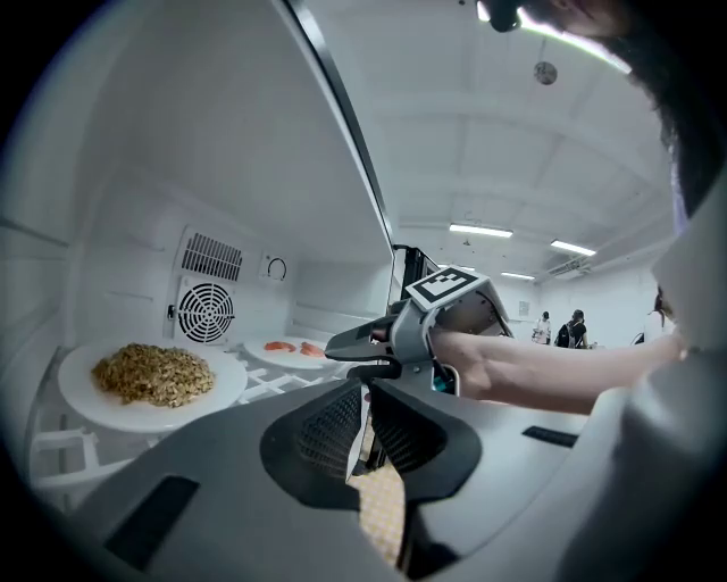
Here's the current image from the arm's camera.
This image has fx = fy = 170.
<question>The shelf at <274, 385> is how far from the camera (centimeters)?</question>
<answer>Close to 14.0 centimeters.</answer>
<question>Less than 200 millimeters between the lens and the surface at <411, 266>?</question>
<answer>Nope.</answer>
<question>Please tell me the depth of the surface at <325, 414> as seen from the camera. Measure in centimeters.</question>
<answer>It's 7.0 centimeters away.</answer>
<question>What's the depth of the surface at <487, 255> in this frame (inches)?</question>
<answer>182.8 inches, roughly.</answer>
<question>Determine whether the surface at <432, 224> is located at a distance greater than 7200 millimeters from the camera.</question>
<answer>Nope.</answer>
